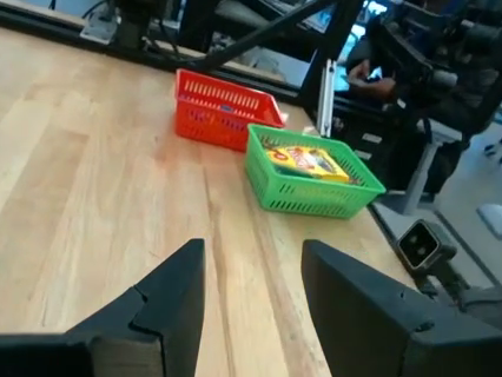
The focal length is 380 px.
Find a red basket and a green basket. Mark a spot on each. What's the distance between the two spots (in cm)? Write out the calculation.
Red basket: pixel (218, 94), depth: about 58.6 cm
Green basket: pixel (289, 193), depth: about 43.5 cm
Difference across the image: about 16.9 cm
Depth difference = 58.6 - 43.5 = 15.1 cm
Total distance = sqrt(difference across the image^2 + depth difference^2) = sqrt(16.9^2 + 15.1^2) = 22.7 cm
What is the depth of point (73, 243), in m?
0.314
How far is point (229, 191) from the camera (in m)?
0.449
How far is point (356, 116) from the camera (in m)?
0.800
